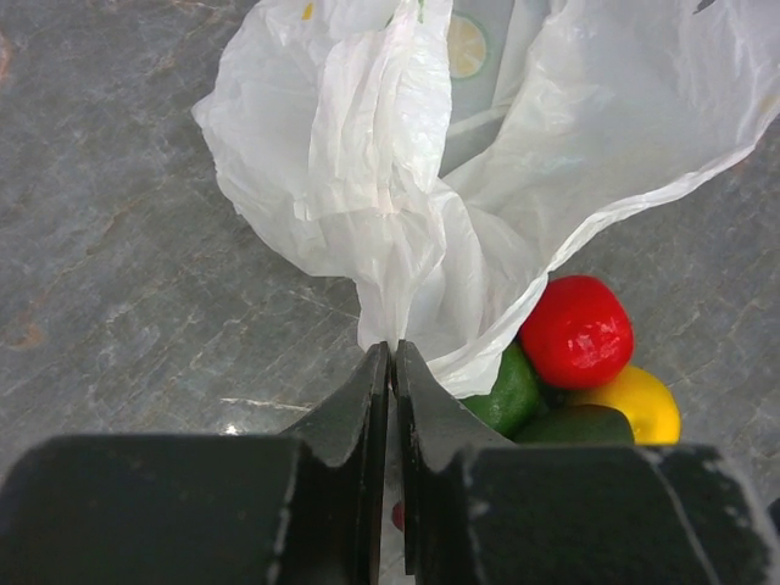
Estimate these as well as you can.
Question: remaining gripper advance to the yellow fruit @ <635, 393>?
a) 7.3 cm
b) 3.7 cm
Answer: a) 7.3 cm

Question: side-to-side offset of the yellow fruit @ <635, 393> from fingertips
a) right by 16.4 cm
b) left by 16.4 cm
Answer: a) right by 16.4 cm

